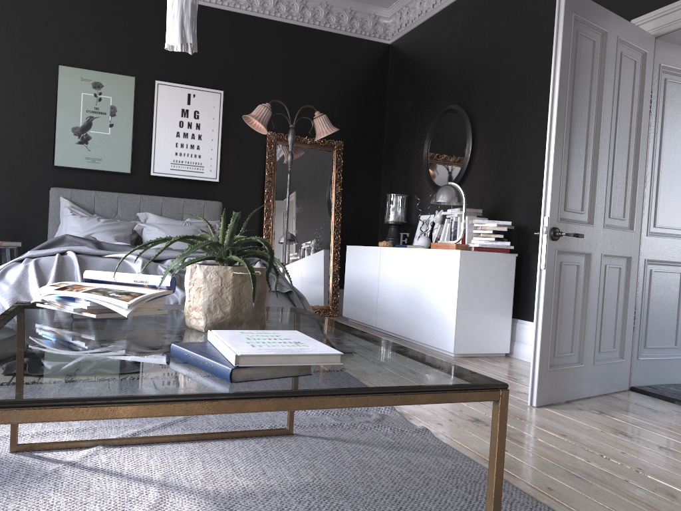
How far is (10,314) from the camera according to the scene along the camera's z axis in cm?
182

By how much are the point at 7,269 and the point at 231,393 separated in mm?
3557

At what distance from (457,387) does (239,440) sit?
1.51m

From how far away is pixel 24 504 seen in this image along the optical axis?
1.77 meters

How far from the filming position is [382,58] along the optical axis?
7605 millimetres

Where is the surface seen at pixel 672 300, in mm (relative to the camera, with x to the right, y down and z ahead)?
(2361, 235, 4191)

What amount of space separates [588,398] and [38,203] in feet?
18.3

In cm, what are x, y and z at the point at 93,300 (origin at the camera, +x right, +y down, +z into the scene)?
(-71, 9, 169)

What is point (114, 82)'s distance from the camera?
6.39 metres

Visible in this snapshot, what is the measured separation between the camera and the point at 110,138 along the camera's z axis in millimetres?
6404

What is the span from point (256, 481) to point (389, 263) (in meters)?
4.03

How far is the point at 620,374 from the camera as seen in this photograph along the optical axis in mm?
3882

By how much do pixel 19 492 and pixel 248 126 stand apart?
18.6 feet

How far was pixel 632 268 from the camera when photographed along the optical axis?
388 centimetres

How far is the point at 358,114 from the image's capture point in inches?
296

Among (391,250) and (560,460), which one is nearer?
(560,460)

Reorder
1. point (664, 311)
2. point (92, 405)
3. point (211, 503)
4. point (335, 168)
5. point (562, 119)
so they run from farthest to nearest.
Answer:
point (335, 168), point (664, 311), point (562, 119), point (211, 503), point (92, 405)

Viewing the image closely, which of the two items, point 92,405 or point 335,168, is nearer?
point 92,405

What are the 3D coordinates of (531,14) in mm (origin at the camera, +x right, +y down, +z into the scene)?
(1642, -2174, 5082)

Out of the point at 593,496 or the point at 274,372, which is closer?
the point at 274,372

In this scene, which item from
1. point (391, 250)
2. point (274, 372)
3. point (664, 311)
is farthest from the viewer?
point (391, 250)

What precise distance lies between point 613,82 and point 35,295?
3.82 metres

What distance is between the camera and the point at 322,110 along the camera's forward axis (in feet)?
24.1
